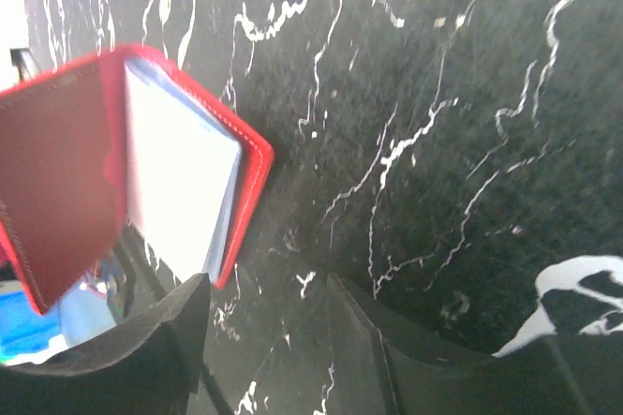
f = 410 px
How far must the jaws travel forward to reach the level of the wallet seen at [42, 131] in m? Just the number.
0.038

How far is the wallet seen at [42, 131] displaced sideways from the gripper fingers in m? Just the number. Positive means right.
-0.080

